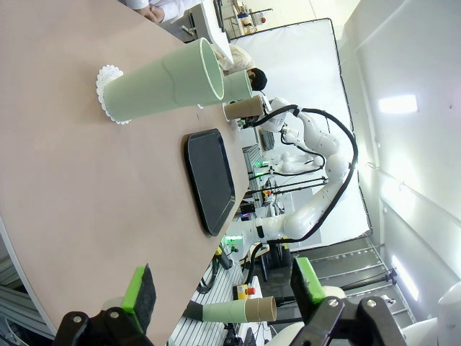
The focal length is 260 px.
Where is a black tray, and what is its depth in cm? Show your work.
Location: (205, 156)
Opposite edges: (199, 132), (222, 226)
Size in the image = √((222 − 199)² + (226 − 132)²) = 97 px
True size ≈ 27.7 cm
Distance from the camera = focal length × true size / size in the image = 260 × 27.7 / 97 = 74.2 cm
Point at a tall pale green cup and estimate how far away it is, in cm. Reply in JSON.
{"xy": [184, 78], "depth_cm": 28.8}
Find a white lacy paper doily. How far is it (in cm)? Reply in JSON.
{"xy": [109, 72], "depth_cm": 35.3}
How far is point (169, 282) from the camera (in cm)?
41.3
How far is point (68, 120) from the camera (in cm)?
26.0
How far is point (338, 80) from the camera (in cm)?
327.6
